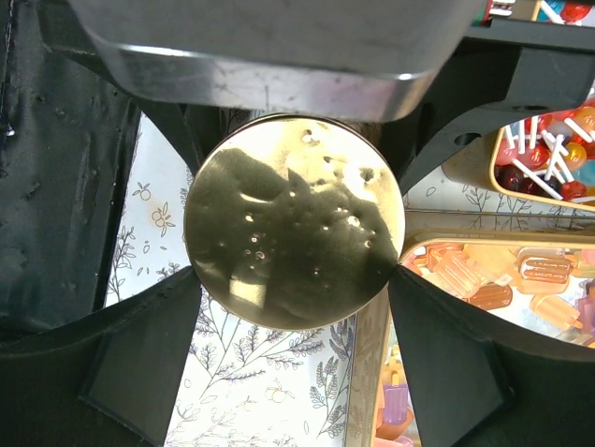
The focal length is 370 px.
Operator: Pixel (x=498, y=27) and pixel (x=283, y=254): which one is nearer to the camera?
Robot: Of pixel (x=498, y=27) and pixel (x=283, y=254), nearest the camera position is pixel (x=498, y=27).
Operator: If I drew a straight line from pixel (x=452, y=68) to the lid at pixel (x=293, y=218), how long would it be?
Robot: Between pixel (x=452, y=68) and the lid at pixel (x=293, y=218), the distance is 7.2cm.
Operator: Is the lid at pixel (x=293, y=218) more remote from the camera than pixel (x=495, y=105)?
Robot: yep
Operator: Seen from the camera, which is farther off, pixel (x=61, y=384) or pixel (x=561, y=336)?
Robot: Of pixel (x=61, y=384) and pixel (x=561, y=336), the more distant from the viewpoint is pixel (x=561, y=336).
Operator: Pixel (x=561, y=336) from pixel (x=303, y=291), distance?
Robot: The real-world distance between pixel (x=561, y=336) and pixel (x=303, y=291) is approximately 17.9cm.
